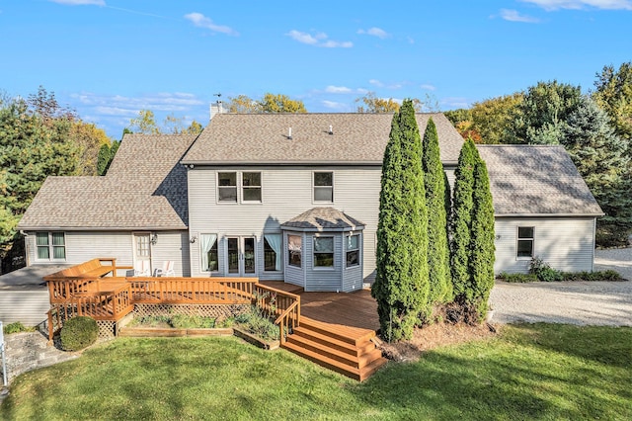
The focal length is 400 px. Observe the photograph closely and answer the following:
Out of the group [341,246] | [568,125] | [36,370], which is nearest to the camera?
[36,370]

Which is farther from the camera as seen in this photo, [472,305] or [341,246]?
[341,246]

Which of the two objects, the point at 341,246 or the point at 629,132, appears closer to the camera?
the point at 341,246

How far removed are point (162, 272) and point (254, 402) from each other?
31.1 feet

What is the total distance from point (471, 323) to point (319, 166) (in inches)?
308

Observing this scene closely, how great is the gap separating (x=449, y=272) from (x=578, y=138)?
20.7 metres

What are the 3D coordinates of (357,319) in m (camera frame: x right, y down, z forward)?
(1.19, 3.10, 11.41)

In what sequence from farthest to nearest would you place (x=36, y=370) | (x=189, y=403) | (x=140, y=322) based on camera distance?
(x=140, y=322) → (x=36, y=370) → (x=189, y=403)

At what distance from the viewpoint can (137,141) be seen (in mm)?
19531

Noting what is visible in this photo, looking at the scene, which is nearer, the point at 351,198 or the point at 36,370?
the point at 36,370

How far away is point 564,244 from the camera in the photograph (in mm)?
17438

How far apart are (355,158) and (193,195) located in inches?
255

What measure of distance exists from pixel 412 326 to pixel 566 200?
12.0m

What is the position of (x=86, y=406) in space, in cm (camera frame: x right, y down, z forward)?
(-443, 378, 776)

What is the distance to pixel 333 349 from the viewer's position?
9.66 m

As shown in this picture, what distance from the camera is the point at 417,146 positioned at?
33.6ft

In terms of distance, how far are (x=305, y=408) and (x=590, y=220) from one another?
51.9 ft

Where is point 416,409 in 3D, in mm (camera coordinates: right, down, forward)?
(1874, 3719, 7512)

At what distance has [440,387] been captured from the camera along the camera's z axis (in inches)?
323

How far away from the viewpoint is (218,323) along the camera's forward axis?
11.6m

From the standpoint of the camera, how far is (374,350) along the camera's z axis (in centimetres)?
970

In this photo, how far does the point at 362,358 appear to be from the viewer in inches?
362

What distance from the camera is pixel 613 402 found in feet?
25.0
